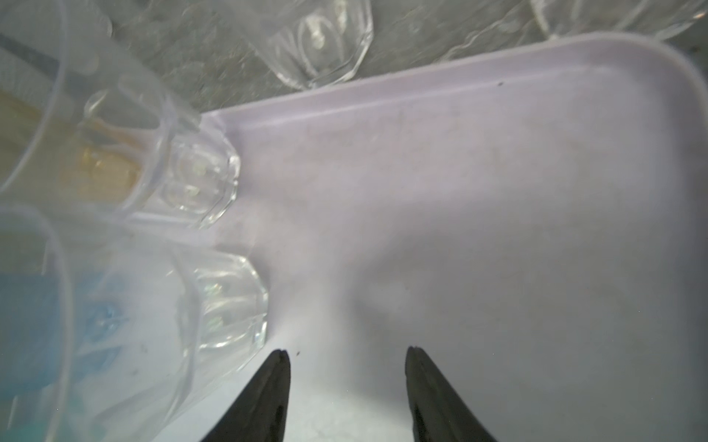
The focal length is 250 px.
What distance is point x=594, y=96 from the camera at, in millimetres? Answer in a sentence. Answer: Along the camera's viewing axis, point x=594, y=96 is 110 mm out.
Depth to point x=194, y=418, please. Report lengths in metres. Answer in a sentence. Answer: From the lens, point x=194, y=418 is about 0.142 m away.
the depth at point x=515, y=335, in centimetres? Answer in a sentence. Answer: In camera coordinates, point x=515, y=335 has a depth of 10.4 cm.
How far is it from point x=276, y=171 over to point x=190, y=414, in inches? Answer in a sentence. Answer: The actual distance between point x=276, y=171 and point x=190, y=414 is close to 5.6 in.
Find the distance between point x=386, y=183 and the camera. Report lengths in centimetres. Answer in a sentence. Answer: The distance from the camera to point x=386, y=183 is 13.2 cm.
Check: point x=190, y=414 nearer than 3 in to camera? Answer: no
